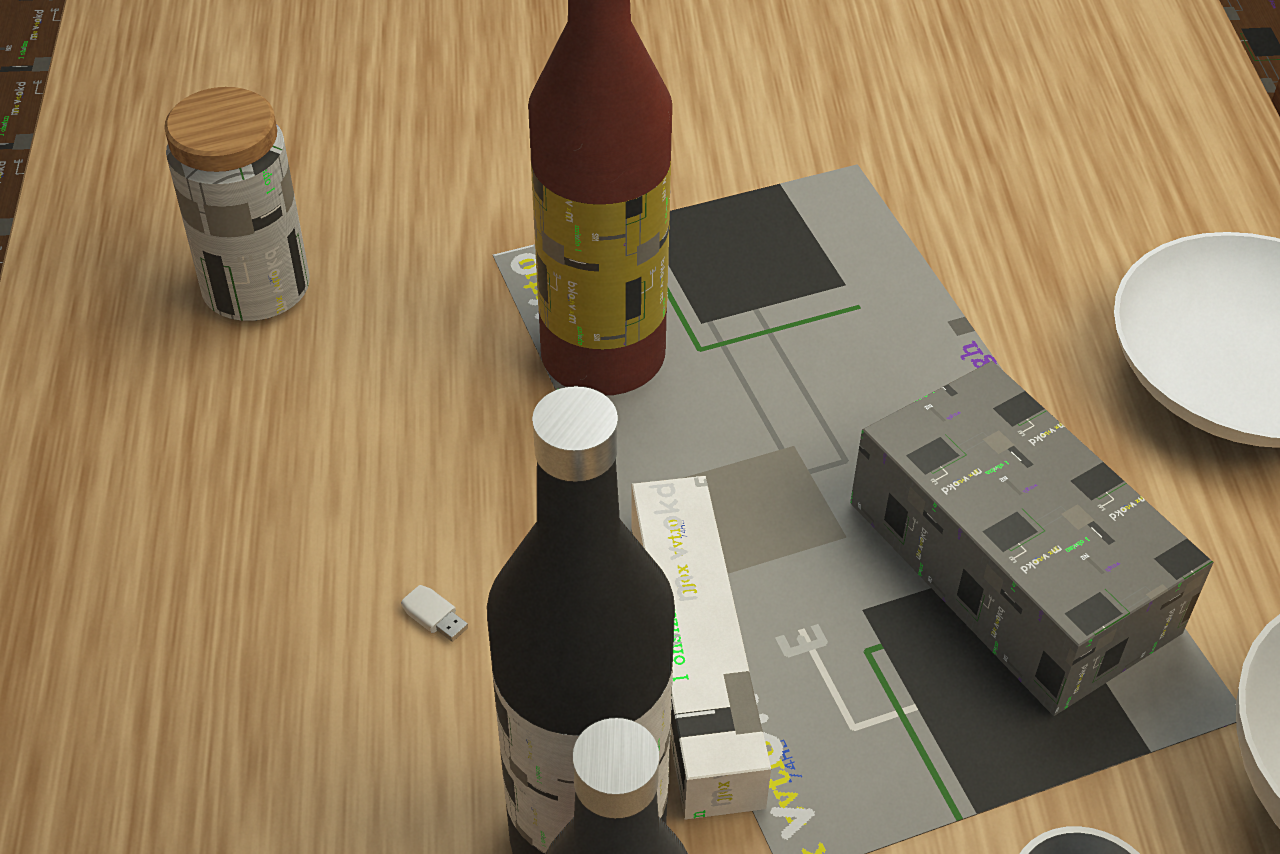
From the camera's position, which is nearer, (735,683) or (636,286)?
(735,683)

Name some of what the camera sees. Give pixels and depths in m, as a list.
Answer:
- jar (237, 202): 0.980 m

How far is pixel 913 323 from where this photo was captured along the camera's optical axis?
1.059m

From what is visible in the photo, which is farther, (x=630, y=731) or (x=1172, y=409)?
(x=1172, y=409)

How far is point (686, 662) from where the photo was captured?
847 mm

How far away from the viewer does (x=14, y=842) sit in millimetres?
825

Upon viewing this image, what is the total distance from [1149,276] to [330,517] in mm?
511

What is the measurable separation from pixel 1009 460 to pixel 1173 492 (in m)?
0.131

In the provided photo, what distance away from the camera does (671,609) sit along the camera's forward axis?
0.688 m

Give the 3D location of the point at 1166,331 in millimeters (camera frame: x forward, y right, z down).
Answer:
(1047, 321, -58)

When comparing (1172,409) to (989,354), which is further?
(989,354)

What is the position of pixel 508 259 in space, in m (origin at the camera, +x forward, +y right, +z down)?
(1.094, -0.084, -0.107)

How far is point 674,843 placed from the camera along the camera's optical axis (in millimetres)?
653

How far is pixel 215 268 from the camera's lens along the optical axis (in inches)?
40.16

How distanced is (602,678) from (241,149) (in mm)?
439

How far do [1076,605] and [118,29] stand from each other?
81.7cm

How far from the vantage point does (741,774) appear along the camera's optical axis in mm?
808

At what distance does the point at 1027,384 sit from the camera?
1.028m
